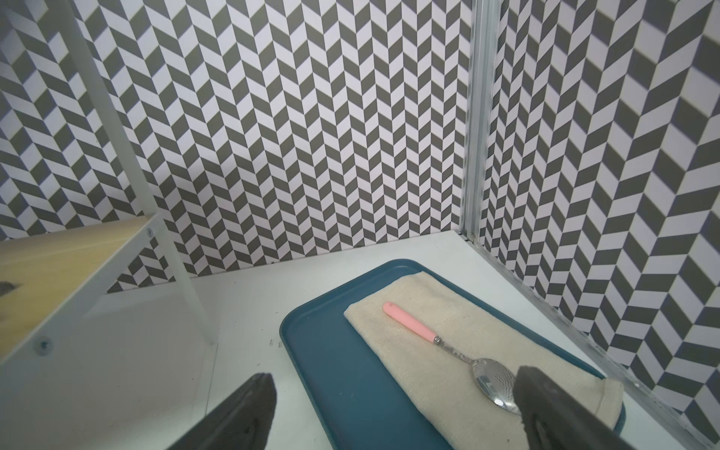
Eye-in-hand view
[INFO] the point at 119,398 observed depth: 26.4 cm
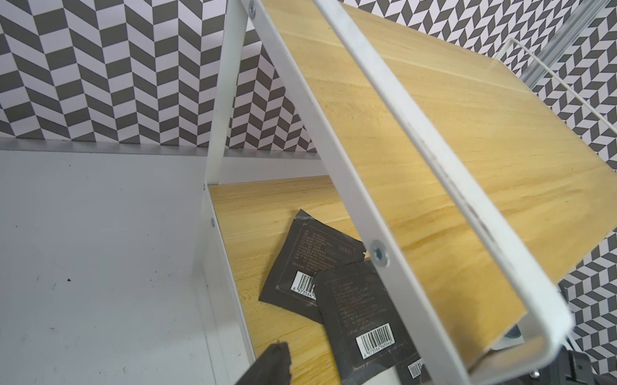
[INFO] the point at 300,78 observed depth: 11.1 cm
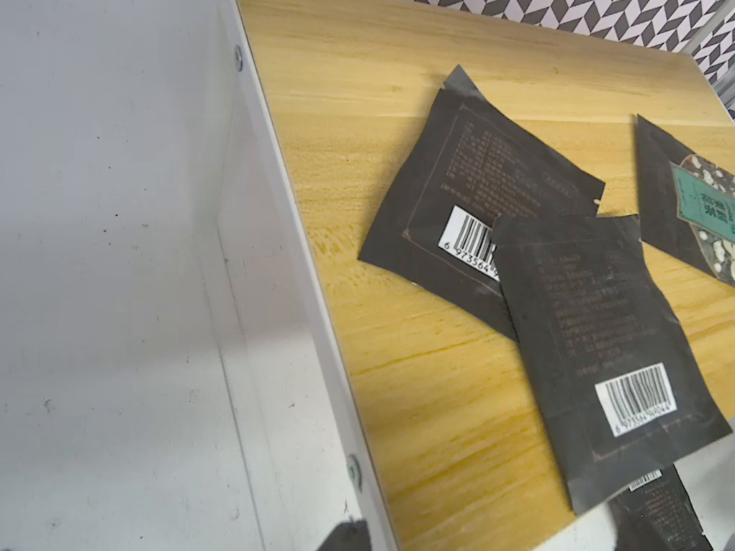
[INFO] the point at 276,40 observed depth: 17.4 cm
